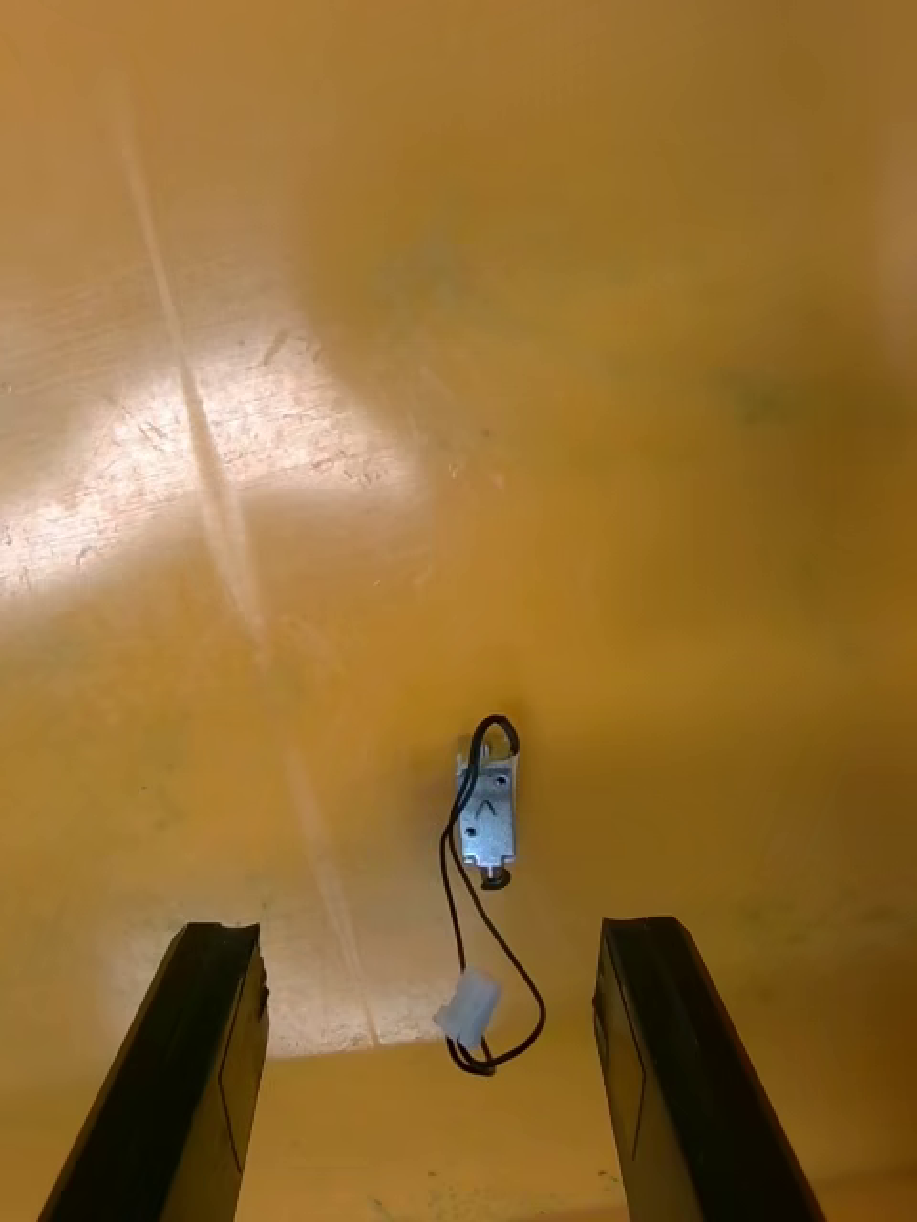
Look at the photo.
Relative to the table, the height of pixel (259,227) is 0.0 cm.
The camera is 13.6 cm above the table.
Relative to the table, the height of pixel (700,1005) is 6.3 cm.
